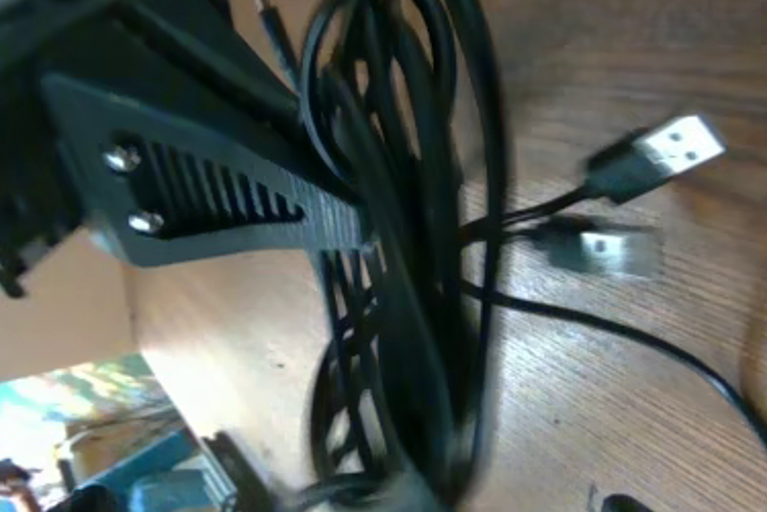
The plug at pixel (x=665, y=150) is approximately 1.6 centimeters in width.
